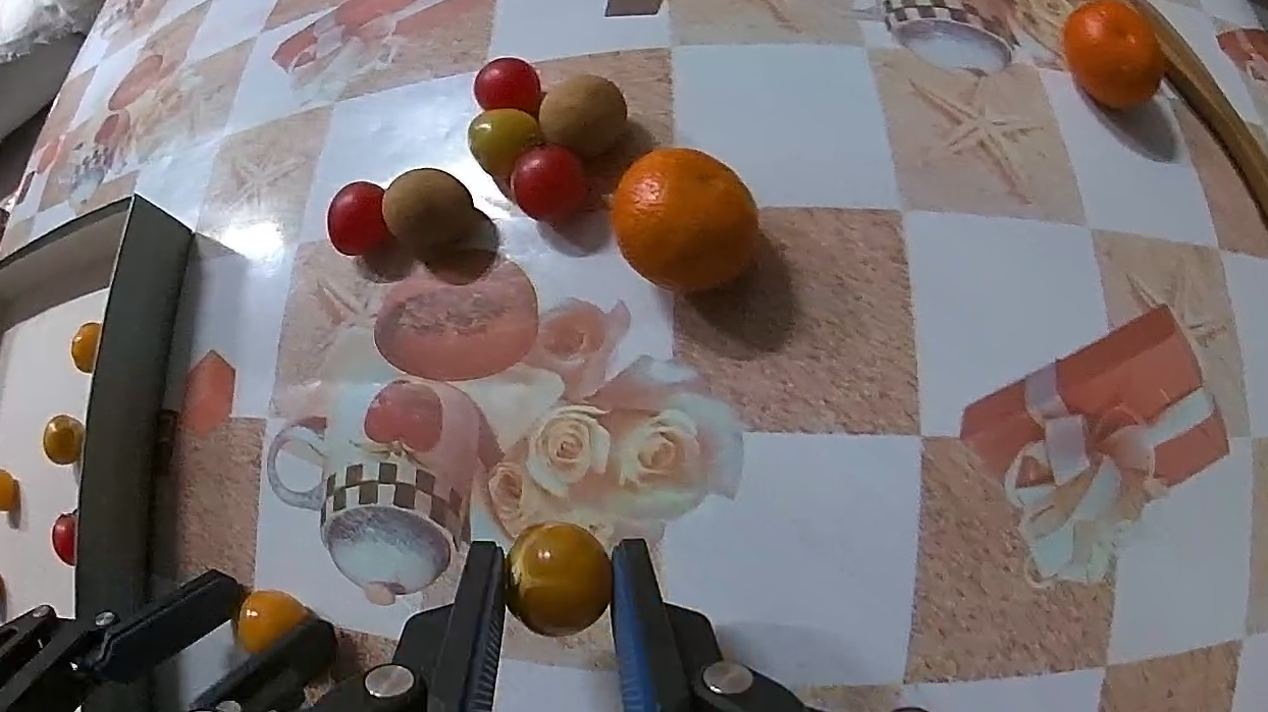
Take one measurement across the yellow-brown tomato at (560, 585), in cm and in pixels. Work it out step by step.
Physical span ≈ 2.2 cm
Edge pixels: (560, 523), (560, 637)
Span in the image = 637 - 523 = 114 px
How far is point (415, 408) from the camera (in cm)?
18.3
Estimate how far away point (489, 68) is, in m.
0.179
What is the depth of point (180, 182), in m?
0.243
